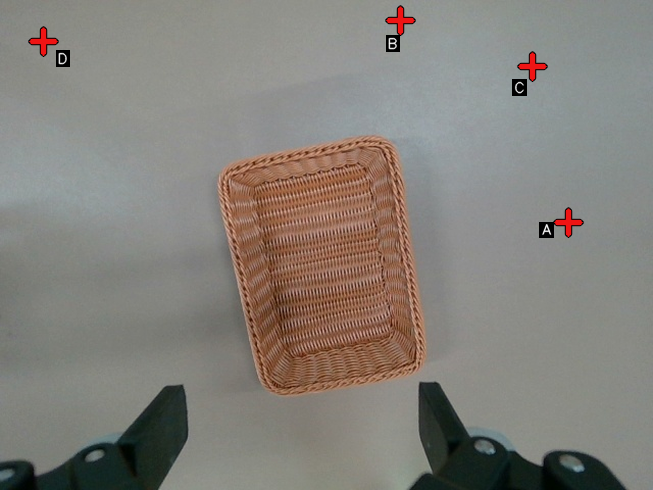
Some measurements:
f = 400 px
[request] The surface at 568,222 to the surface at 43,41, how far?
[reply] 81.1 cm
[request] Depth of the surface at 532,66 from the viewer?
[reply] 55.2 cm
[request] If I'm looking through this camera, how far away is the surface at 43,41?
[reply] 56.2 cm
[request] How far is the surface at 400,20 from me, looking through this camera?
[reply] 54.7 cm
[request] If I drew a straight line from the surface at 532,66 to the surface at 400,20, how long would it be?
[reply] 19.7 cm
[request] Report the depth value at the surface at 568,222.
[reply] 58.5 cm
